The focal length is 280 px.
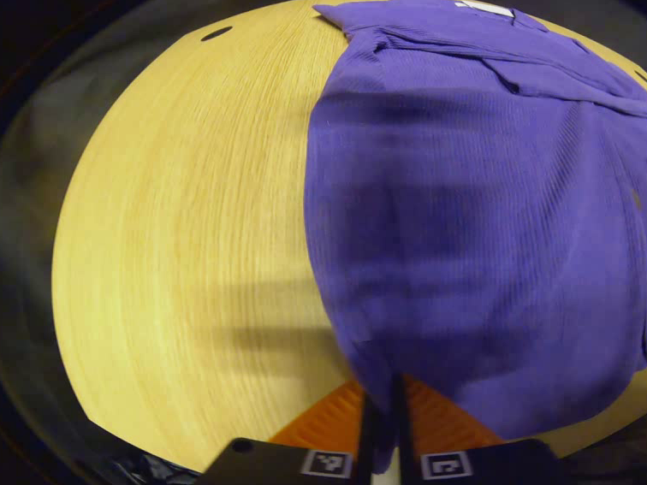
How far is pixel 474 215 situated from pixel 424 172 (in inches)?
1.76

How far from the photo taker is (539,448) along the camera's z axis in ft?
0.133

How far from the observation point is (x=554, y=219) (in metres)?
0.135

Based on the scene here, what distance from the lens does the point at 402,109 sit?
17.3cm

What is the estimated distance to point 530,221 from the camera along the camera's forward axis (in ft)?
0.455

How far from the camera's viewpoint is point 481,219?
14.5 centimetres

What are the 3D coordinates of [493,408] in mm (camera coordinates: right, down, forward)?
(102, 119, 117)

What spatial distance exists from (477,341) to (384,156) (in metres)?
0.146

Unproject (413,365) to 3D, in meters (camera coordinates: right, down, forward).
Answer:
(0.050, 0.082, 0.138)

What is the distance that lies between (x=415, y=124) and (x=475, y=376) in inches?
7.74

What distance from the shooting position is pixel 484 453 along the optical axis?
1.91 inches

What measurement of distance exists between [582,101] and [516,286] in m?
0.249

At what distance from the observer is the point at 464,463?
0.155 ft

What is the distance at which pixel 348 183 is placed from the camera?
171mm

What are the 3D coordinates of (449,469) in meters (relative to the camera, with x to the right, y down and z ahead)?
(0.032, 0.075, 0.047)

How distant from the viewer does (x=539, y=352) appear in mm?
120

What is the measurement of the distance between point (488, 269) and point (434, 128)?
0.117 meters

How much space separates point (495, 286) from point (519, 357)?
57mm
